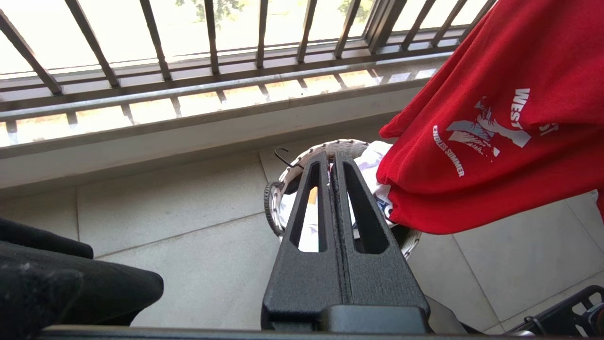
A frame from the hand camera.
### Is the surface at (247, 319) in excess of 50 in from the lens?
no

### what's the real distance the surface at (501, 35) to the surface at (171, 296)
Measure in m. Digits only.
0.998

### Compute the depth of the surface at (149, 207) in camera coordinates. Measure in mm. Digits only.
1010

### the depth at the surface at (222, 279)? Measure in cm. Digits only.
94.4

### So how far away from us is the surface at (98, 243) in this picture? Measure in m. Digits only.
0.935

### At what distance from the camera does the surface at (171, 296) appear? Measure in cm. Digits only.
90.3

